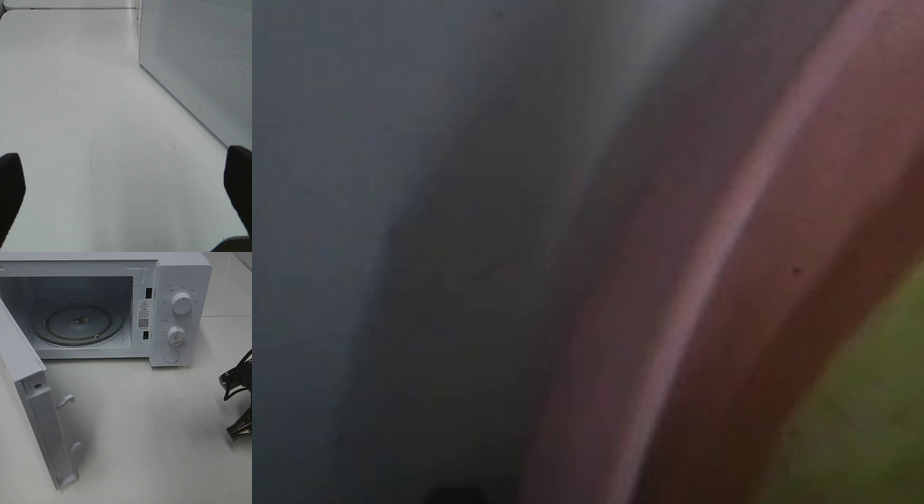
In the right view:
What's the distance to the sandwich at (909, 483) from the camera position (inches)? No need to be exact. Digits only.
5

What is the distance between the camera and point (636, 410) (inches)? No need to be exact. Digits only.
4

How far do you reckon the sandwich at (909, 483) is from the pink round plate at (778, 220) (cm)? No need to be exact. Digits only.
3

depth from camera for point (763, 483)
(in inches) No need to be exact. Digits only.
5

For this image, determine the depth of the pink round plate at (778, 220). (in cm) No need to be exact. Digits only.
12

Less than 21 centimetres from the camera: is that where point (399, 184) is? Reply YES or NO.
YES.

